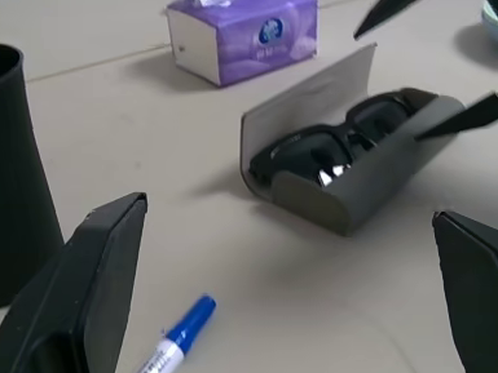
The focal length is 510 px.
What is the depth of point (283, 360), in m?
0.24
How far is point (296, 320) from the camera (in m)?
0.26
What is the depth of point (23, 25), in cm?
70.0
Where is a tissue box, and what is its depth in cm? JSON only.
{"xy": [241, 26], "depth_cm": 46.1}
